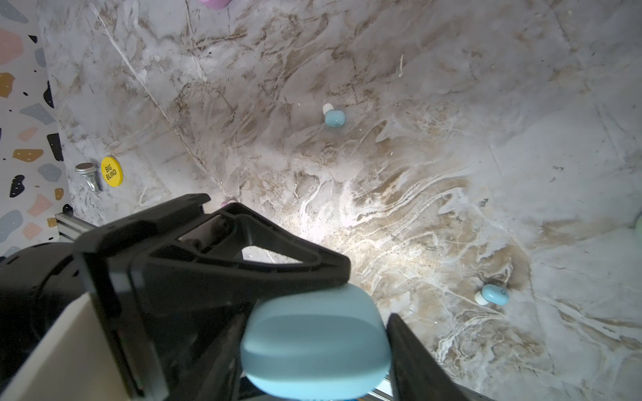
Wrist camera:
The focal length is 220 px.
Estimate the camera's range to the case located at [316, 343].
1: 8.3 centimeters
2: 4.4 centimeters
1

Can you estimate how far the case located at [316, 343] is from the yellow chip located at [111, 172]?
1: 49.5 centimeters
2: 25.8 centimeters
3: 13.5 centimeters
1

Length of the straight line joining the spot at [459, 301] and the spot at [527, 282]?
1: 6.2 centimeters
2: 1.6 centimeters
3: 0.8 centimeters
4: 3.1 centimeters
1

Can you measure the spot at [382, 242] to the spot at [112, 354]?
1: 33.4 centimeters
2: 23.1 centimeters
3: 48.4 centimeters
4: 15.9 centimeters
2

